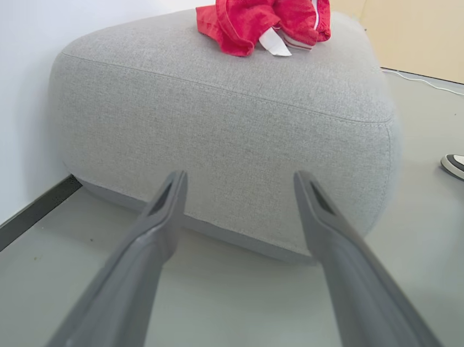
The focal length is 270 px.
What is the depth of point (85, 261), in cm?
47.0
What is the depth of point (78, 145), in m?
0.431
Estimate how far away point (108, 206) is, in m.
0.574
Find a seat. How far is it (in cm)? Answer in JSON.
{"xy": [224, 116], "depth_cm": 33.3}
